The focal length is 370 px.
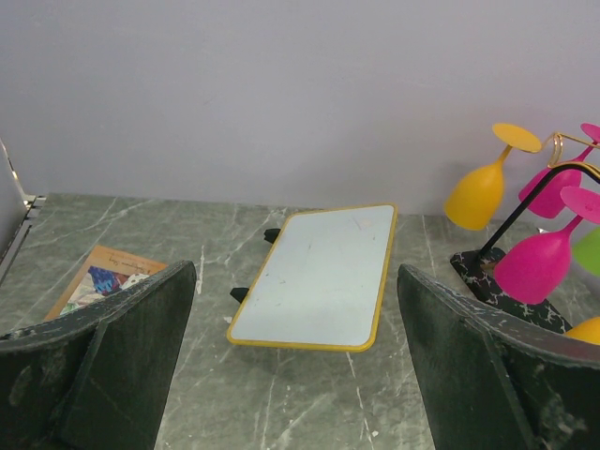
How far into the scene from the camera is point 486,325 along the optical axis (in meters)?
0.085

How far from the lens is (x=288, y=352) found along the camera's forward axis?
541 millimetres

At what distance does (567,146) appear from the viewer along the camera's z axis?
76.3 centimetres

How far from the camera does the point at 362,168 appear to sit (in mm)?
737

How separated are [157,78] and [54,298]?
357mm

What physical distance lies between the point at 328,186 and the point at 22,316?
55.1 cm

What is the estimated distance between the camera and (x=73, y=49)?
1.661 ft

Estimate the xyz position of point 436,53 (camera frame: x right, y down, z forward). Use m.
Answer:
(0.222, -0.280, 0.587)

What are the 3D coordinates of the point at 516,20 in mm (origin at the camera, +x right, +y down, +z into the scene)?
(338, -323, 564)

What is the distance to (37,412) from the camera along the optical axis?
0.200 feet

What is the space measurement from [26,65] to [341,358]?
0.620 metres

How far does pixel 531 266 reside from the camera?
52.4cm

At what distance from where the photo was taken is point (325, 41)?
0.551 metres

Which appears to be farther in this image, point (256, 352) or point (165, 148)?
point (165, 148)

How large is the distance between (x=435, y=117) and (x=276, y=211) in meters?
0.354

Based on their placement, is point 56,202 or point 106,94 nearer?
point 106,94

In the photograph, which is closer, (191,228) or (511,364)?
(511,364)

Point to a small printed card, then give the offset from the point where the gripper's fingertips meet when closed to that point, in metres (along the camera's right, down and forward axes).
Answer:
(97,281), offset (-0.303, 0.063, 0.398)
